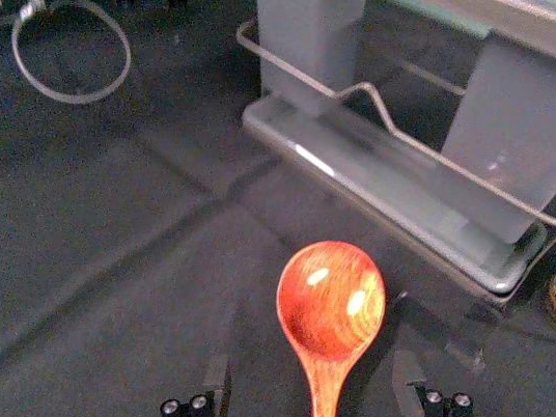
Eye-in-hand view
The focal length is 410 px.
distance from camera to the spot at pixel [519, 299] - 10 inches
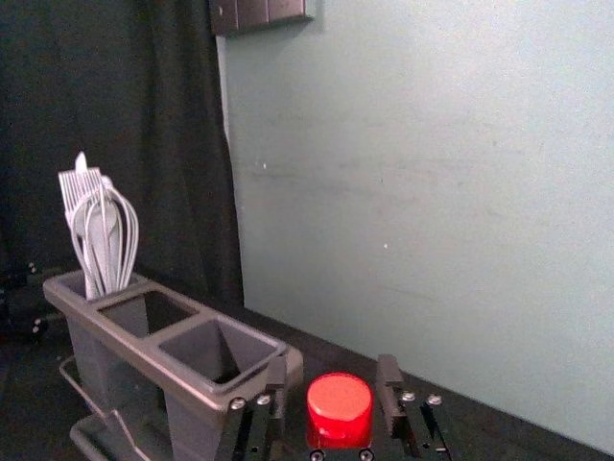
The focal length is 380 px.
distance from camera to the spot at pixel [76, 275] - 13 inches
